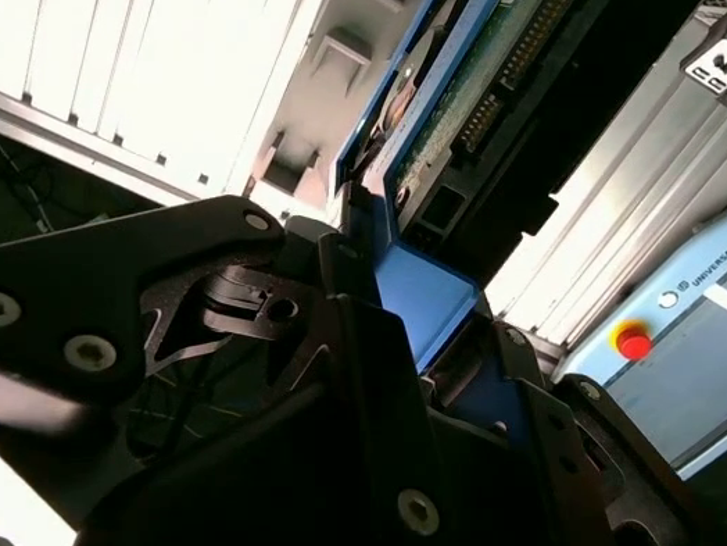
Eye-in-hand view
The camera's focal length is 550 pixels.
The red button less wide than 1 cm?

No

